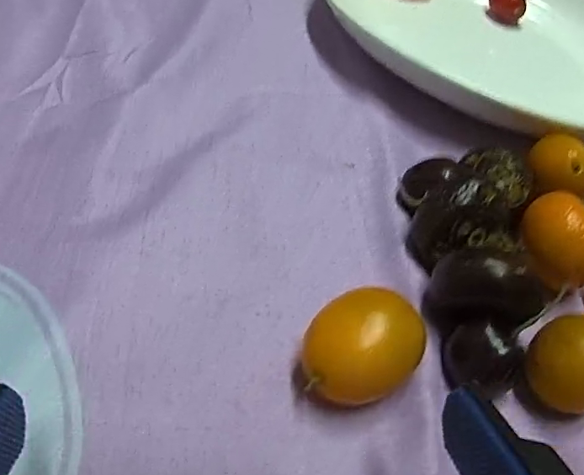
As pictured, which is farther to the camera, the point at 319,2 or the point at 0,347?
the point at 319,2

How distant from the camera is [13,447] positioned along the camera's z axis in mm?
95

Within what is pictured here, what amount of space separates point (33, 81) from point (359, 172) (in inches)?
7.47

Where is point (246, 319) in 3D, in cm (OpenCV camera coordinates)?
(-1.6, 2.9, 18.1)

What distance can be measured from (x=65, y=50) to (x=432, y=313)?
257 mm

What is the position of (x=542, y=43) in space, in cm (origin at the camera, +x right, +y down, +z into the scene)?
(19.2, -14.4, 33.8)

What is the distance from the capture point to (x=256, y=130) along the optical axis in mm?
245

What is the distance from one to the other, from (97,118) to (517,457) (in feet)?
0.766

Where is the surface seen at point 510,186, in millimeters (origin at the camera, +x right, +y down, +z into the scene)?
(96, -22, 212)

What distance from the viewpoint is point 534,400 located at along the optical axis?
0.558 ft

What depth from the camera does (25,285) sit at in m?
0.177

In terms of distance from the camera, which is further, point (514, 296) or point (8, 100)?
point (8, 100)

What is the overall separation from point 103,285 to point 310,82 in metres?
0.162

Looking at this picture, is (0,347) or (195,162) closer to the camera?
(0,347)

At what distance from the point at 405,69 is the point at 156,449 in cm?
20.9

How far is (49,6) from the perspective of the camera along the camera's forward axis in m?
0.326

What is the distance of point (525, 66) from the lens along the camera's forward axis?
31.1cm

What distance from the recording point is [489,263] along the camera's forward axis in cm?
16.4

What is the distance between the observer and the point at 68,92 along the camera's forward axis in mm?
255

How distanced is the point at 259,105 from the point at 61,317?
147 millimetres

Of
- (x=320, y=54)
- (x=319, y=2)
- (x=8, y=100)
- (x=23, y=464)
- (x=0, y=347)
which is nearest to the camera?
(x=23, y=464)

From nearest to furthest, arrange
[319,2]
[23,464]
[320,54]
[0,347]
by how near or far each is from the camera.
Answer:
[23,464] → [0,347] → [320,54] → [319,2]

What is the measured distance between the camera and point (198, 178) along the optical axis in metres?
0.220
